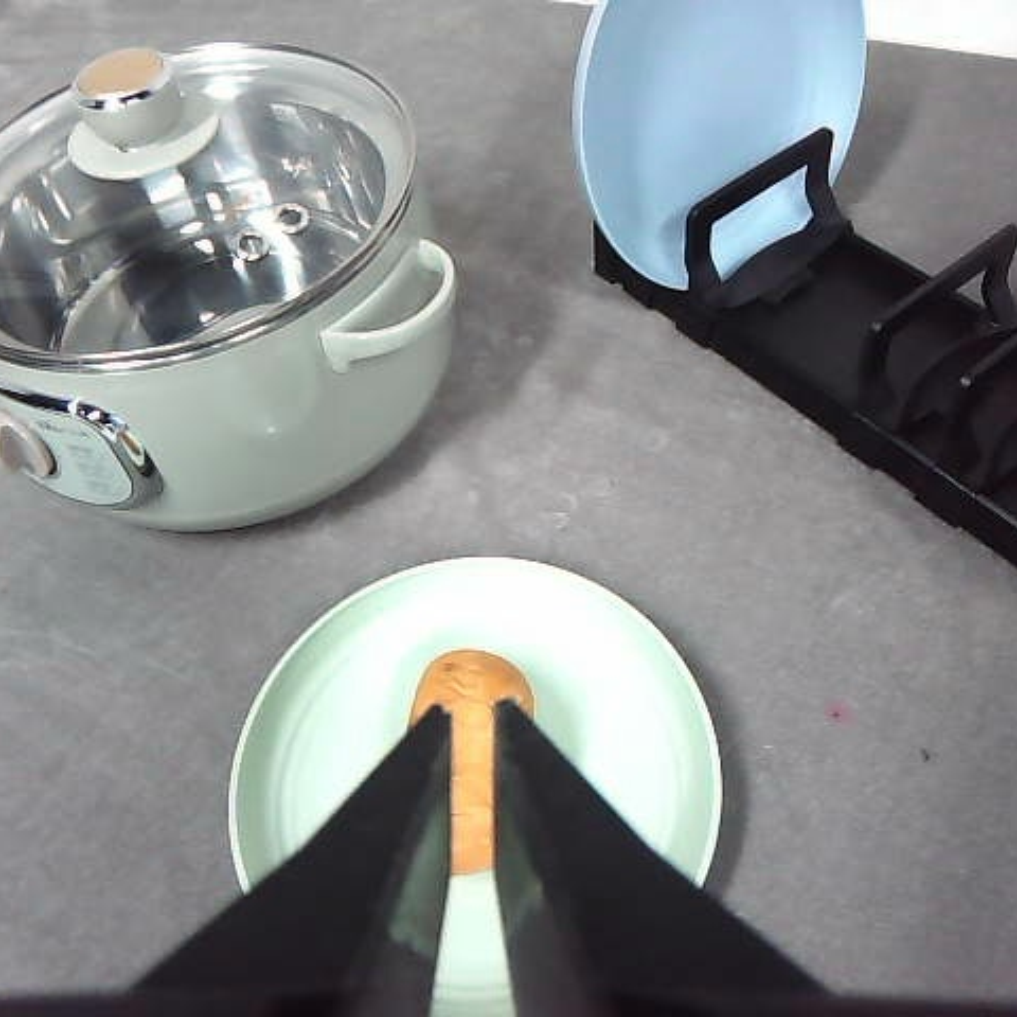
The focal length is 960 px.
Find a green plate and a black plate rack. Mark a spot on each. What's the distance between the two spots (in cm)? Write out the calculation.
Green plate: at (623, 710), depth ≈ 42.0 cm
Black plate rack: at (886, 344), depth ≈ 45.7 cm
Gap across the image ≈ 21.2 cm
Depth gap = 45.7 - 42.0 = 3.7 cm
Straight-line distance = √(gap across the image² + depth gap²) = √(21.2² + 3.7²) = 21.5 cm
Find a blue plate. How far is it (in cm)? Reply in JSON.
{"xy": [693, 90], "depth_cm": 52.3}
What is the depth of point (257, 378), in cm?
41.3
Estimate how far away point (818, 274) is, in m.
0.56
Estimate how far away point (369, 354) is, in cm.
42.0
